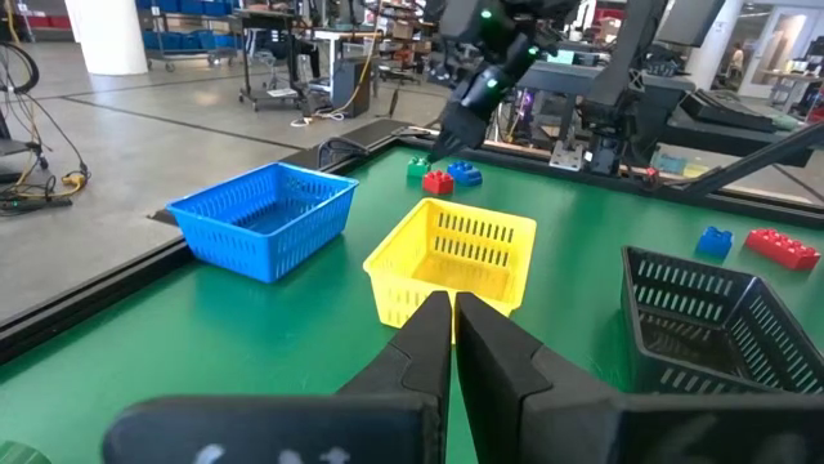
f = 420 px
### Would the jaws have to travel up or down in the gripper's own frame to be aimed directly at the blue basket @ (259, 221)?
Down

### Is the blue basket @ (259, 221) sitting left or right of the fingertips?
Left

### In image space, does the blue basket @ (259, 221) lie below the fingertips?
No

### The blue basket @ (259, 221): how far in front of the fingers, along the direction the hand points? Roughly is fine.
About 37 cm

